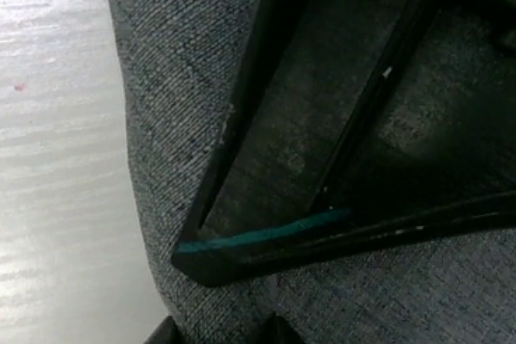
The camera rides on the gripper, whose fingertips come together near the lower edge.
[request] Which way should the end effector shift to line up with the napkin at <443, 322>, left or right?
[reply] right
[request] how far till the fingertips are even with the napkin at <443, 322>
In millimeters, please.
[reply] ~12 mm
